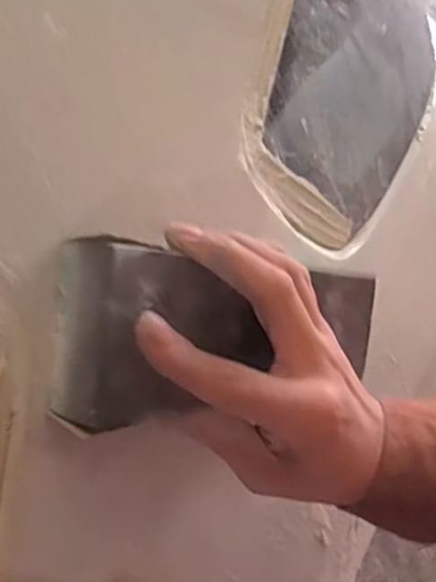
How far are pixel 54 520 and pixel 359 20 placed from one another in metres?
0.375

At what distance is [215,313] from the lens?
0.294 m

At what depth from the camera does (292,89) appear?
39.2cm

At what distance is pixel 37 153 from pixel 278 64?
0.581ft

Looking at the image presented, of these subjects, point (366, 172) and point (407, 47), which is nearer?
point (366, 172)

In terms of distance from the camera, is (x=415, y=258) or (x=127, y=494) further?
(x=415, y=258)

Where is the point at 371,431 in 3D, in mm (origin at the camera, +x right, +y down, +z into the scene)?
(73, 67, 311)

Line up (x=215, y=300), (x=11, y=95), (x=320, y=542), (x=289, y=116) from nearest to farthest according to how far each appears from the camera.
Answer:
(x=11, y=95), (x=215, y=300), (x=289, y=116), (x=320, y=542)

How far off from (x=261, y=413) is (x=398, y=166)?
13.59 inches

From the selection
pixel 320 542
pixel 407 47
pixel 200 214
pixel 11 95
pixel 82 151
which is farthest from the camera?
pixel 407 47

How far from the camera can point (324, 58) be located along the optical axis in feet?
1.369

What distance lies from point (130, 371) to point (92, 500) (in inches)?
3.22

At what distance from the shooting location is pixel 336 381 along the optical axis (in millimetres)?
293

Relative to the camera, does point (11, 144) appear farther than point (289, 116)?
No

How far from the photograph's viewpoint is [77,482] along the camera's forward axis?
0.290 m

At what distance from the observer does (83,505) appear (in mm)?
296

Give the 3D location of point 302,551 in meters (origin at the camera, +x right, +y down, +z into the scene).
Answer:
(0.058, 0.178, 0.442)

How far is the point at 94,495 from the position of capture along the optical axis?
301 mm

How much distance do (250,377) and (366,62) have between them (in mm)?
293

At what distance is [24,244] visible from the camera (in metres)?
0.248

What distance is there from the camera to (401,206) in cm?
56.3

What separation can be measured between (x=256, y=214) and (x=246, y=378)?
121 mm

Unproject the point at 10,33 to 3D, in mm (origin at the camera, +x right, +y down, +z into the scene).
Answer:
(-74, -91, 239)
